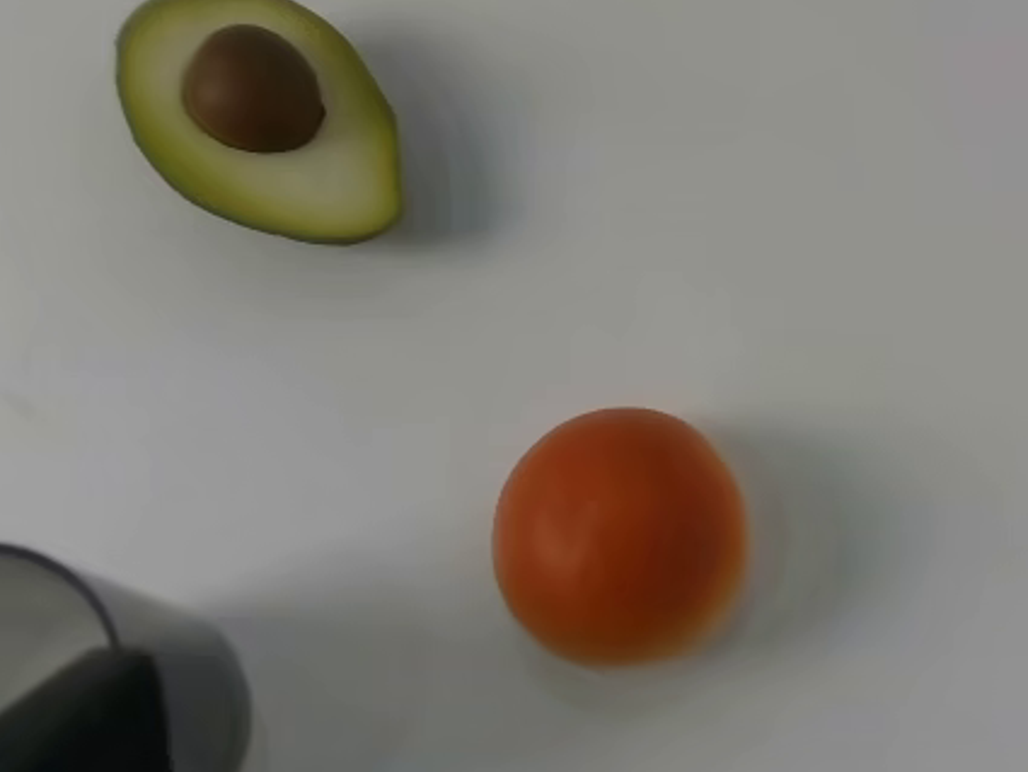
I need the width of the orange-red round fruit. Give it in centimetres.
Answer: 7 cm
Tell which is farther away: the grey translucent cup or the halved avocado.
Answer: the halved avocado
